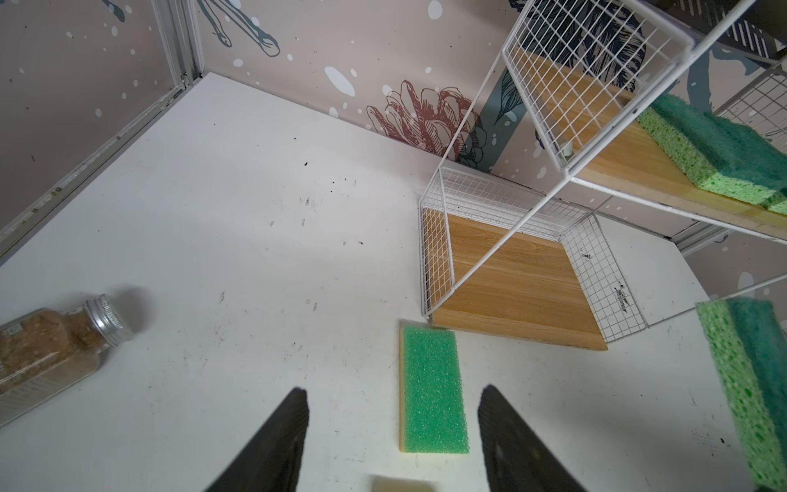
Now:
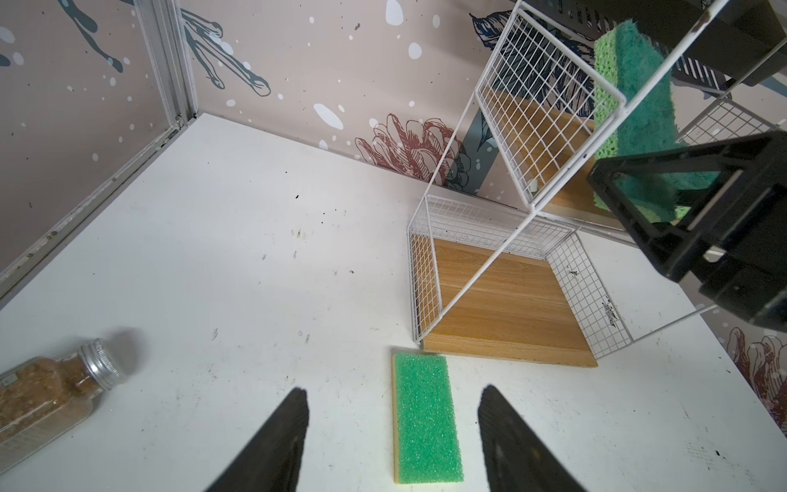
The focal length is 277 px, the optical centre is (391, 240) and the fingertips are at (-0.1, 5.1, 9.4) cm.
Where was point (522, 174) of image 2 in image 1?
[554, 137]
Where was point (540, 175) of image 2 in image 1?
[577, 137]
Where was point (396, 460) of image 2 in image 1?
[402, 430]
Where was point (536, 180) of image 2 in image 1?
[572, 142]
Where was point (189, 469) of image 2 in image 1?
[195, 427]
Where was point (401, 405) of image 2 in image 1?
[409, 377]
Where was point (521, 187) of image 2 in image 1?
[553, 152]
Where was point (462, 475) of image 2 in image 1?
[467, 447]
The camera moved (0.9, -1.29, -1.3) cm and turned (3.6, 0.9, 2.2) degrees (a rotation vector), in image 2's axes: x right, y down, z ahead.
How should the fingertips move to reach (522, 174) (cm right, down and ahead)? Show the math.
In image 1: (554, 137)
Lens distortion: small, but non-square pixels can throw off triangulation
Estimated depth ≈ 22.5 cm
Right of the camera ≈ 10.6 cm
Down from the camera ≈ -5.0 cm
From the fingertips = (right, down, depth) − fingertips = (10.6, -5.0, 22.5) − (-0.1, 5.1, 9.4) = (10.7, -10.1, 13.1) cm
If I closed now, would that point be between the fingertips? no
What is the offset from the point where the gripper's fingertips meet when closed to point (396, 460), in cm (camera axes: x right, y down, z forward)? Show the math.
In image 1: (402, 430)
Lens distortion: small
Without the rotation = (402, 430) rotated by (-3.6, -0.9, -2.2) degrees = (406, 456)
Disparity in x = 406 − 396 = 10 px
Pixels from centre = 406 − 391 = 15 px
Depth = (focal length × move right − pixels from centre × move ahead) ÷ disparity = (277 × 0.9 − 15 × (-1.3)) ÷ 10 = (249.3 − (-19.5)) ÷ 10 = 268.8 ÷ 10 = 26.9 cm
Right of the camera ≈ 0.4 cm
Down from the camera ≈ 20.1 cm
From the fingertips = (right, down, depth) − fingertips = (0.4, 20.1, 26.9) − (-0.1, 5.1, 9.4) = (0.5, 15.0, 17.5) cm
If I closed now, would that point be between the fingertips? no
